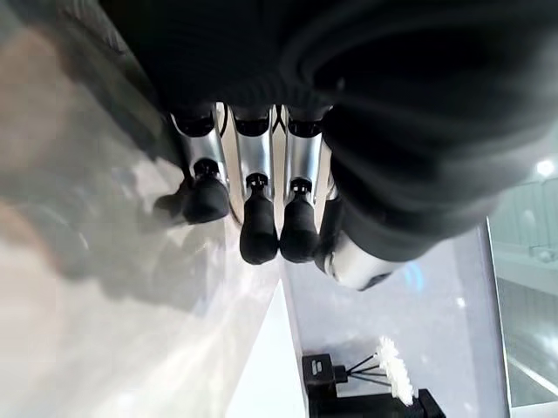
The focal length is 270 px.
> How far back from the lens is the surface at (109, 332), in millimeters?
around 75 millimeters
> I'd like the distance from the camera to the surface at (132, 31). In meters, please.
around 0.063 meters
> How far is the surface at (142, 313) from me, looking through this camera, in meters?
around 0.085 meters
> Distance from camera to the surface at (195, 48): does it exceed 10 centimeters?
no
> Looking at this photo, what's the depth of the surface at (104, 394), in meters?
around 0.071 meters
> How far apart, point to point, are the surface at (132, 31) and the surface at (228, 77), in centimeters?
around 2.3 centimeters
